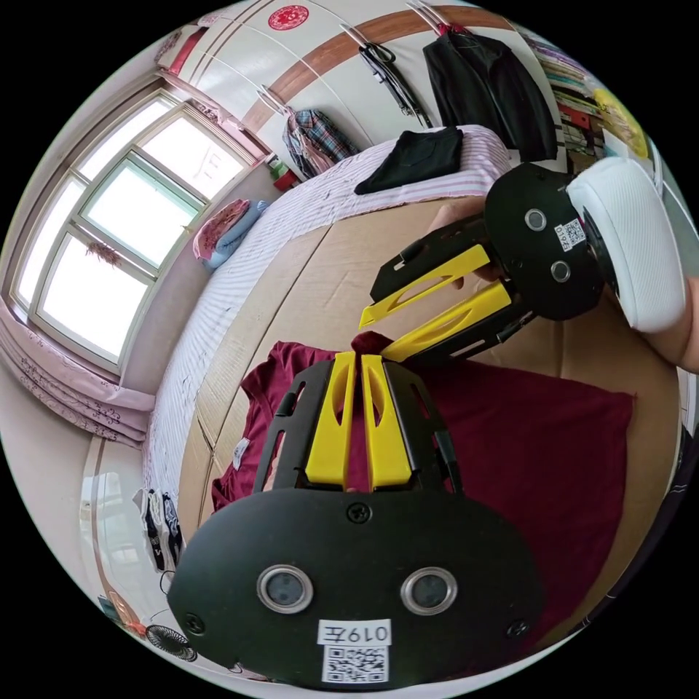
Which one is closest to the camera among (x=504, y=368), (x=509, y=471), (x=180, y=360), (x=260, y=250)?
(x=509, y=471)

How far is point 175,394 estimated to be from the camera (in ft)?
5.26

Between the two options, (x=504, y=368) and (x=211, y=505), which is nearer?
(x=504, y=368)

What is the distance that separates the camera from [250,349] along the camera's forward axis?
2.730 ft

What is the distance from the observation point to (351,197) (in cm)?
99.8

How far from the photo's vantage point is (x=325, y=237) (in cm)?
86.3

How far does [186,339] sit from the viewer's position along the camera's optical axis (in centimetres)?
207.8

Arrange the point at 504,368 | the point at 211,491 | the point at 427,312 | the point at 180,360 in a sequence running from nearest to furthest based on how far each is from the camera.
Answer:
the point at 504,368, the point at 427,312, the point at 211,491, the point at 180,360

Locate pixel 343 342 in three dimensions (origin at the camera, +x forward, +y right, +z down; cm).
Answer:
(54.4, -2.8, -3.5)

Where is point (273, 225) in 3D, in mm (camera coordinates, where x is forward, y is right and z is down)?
(1795, -835, -1351)

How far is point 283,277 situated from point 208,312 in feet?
4.89

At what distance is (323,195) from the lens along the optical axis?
52.02 inches

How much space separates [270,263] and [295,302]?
588mm

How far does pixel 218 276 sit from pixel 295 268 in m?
2.26

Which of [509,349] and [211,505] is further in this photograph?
[211,505]

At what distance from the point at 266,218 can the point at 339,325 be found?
8.549 ft

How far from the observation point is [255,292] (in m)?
1.07

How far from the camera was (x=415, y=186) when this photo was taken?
0.70m

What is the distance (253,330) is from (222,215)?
2.84m

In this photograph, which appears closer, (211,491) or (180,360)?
(211,491)

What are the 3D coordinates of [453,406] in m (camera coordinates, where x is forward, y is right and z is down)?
(0.334, 0.178, 0.090)

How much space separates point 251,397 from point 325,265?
1.844ft

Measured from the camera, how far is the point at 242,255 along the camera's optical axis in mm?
2003
